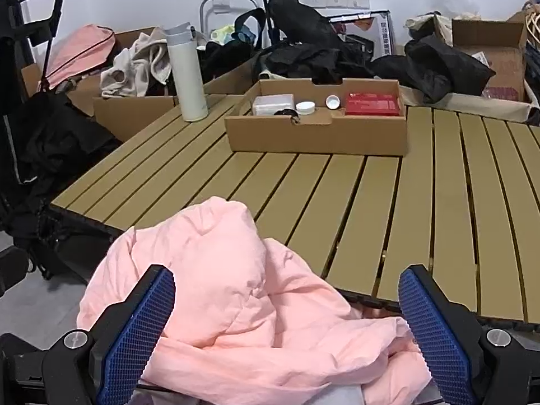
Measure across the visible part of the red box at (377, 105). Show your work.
Actual size ≈ 11.1 cm
Opposite edges: (344, 105), (399, 105)
Size in pixels = 399 − 344 = 55 px
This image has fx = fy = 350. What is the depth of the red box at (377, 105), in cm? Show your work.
Depth = focal length × actual size ÷ size in pixels = 350 × 11.1 ÷ 55 = 70.6 cm
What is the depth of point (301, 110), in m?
0.724
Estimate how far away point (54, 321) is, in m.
0.838
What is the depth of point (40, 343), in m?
0.763
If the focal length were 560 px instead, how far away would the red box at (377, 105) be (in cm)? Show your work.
Depth = focal length × actual size ÷ size in pixels = 560 × 11.1 ÷ 55 = 113.0 cm
